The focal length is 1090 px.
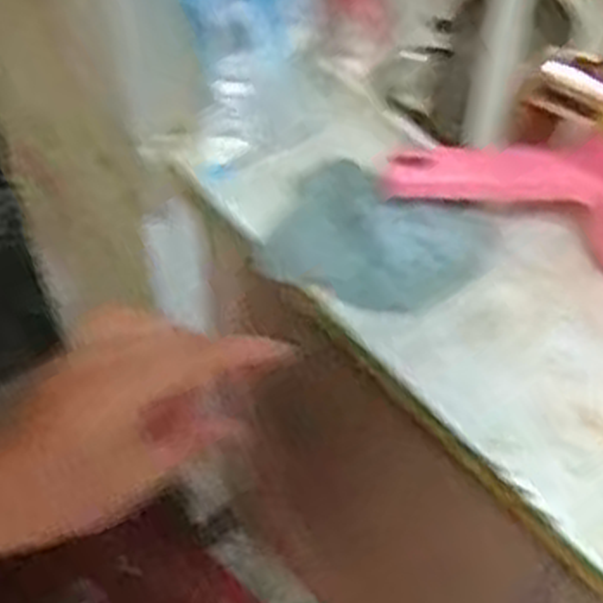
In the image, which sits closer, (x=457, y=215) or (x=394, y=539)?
(x=457, y=215)

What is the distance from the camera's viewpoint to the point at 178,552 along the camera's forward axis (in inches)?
50.64

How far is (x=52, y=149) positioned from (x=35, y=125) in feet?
0.088

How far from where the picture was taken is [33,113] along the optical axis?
1008 millimetres

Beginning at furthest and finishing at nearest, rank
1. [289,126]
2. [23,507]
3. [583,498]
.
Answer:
[289,126] → [583,498] → [23,507]

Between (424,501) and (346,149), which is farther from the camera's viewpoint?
(424,501)

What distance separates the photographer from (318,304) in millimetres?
733

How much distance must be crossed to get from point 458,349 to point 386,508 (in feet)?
1.819

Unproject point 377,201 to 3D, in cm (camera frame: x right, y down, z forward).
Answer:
(4.6, -6.1, 67.2)

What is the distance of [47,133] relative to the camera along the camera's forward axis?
100.9 cm

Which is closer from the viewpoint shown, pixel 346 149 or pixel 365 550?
pixel 346 149

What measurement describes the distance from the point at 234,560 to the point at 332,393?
0.286 meters

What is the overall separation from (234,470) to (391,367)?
1.890 feet

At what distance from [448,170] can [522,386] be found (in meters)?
0.143

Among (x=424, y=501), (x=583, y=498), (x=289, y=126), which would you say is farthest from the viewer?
(x=424, y=501)

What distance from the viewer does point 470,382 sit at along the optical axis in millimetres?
713

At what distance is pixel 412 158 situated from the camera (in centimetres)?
65.9

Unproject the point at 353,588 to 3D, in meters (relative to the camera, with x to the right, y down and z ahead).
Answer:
(0.060, 0.333, 1.265)

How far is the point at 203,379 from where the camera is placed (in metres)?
0.424

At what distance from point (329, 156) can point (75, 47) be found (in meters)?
0.265

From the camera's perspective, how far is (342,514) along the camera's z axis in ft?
4.103

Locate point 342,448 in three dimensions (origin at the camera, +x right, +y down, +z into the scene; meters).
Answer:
(0.047, 0.166, 1.234)

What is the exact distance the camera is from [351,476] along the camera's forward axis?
4.070 ft
